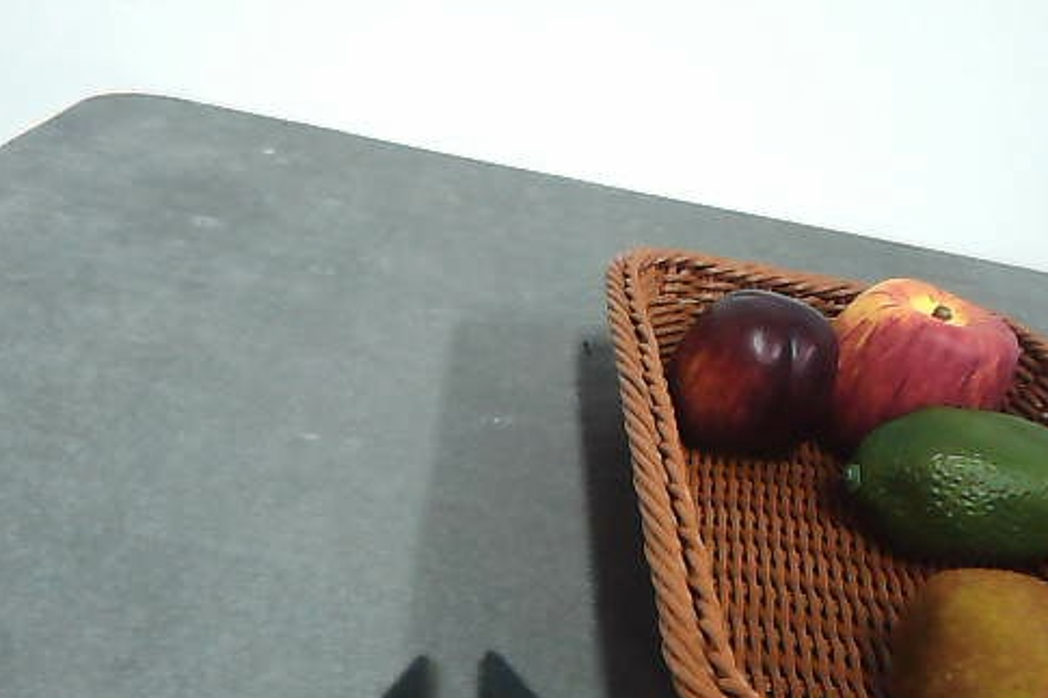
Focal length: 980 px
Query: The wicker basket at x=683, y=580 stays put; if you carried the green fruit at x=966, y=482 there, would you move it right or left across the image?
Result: left
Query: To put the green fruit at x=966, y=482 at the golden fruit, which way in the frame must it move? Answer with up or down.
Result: down
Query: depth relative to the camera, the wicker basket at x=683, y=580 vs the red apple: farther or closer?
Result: closer
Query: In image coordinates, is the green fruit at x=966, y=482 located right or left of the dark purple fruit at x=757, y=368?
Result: right
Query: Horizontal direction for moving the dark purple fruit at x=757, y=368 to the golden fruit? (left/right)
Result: right
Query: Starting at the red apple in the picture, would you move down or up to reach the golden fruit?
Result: down
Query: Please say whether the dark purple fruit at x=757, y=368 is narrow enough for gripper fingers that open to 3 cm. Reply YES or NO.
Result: NO
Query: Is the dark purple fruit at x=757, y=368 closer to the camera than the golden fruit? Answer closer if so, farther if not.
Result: farther
